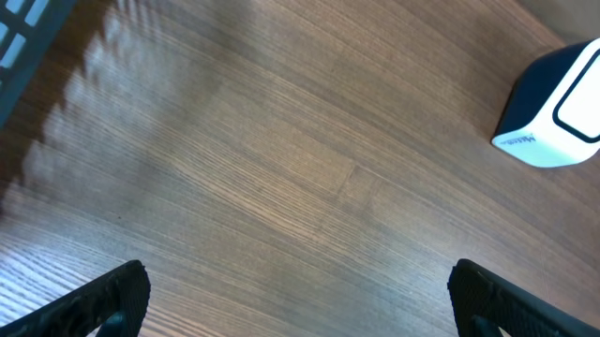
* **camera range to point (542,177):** 0.391 m
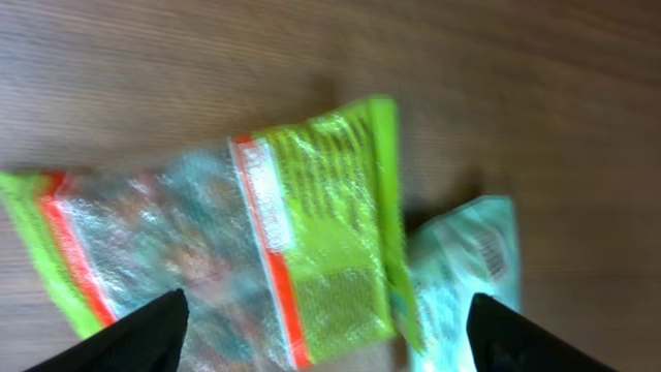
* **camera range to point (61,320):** 0.160 m
